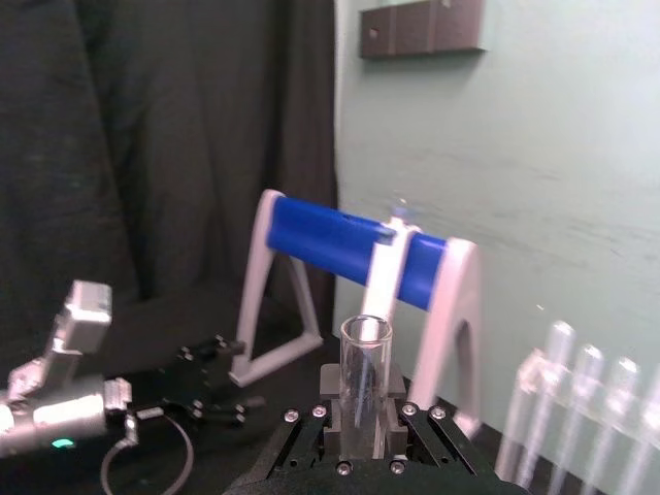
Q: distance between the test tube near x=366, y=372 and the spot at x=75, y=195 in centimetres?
73.3
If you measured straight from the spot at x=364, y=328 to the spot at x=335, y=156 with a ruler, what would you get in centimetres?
90.6
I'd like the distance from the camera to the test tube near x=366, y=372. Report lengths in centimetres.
13.6
